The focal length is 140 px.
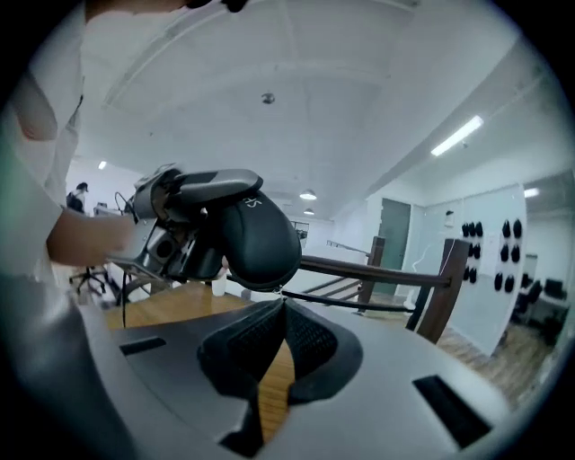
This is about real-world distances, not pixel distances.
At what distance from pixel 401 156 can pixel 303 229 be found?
6572 millimetres

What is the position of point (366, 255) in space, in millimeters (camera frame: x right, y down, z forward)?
(1301, 362, 2023)

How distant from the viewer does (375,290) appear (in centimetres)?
282.9

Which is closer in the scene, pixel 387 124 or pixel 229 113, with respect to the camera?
pixel 387 124

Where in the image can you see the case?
(259, 238)

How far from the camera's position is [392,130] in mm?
1243

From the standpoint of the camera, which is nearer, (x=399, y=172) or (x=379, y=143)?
(x=399, y=172)

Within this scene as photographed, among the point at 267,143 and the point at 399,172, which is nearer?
the point at 399,172

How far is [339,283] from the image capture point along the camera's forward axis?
1.997 metres

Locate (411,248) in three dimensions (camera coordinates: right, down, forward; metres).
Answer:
(3.054, 0.365, 2.632)

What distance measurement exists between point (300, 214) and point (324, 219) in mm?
1411

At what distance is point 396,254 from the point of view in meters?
2.748

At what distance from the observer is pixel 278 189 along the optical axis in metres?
6.112

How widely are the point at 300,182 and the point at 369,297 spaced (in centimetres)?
462.8

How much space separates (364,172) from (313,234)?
534.2cm

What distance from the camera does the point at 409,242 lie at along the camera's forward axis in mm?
2653

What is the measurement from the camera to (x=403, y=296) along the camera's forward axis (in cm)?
255.8

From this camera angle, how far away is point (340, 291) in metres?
1.986
